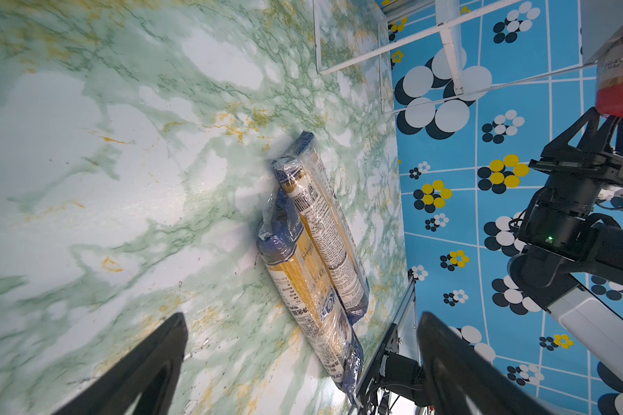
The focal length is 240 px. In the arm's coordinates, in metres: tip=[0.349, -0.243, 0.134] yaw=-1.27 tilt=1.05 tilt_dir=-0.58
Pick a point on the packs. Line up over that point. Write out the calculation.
Packs: pixel (299, 281)
Where the gripper would land: (159, 281)
Offset right in the picture ≈ 0.114 m
Offset up in the picture ≈ -0.018 m
Picture right, in the arm's axes = (cos(yaw), sin(yaw)) = (cos(-1.27), sin(-1.27)) = (0.296, -0.955)
Picture up, in the arm's axes = (-sin(yaw), cos(yaw)) = (0.955, 0.296)
Move = offset right × picture right + offset up × picture up = 0.114 × (0.296, -0.955) + (-0.018) × (0.955, 0.296) = (0.017, -0.114) m
Target = tip + move = (0.349, -0.243) + (0.017, -0.114) = (0.366, -0.357) m
Length of the move = √(0.017² + (-0.114)²) = 0.115 m
Lined up to begin with (within 0.02 m)? 0.115 ≥ 0.02, so no
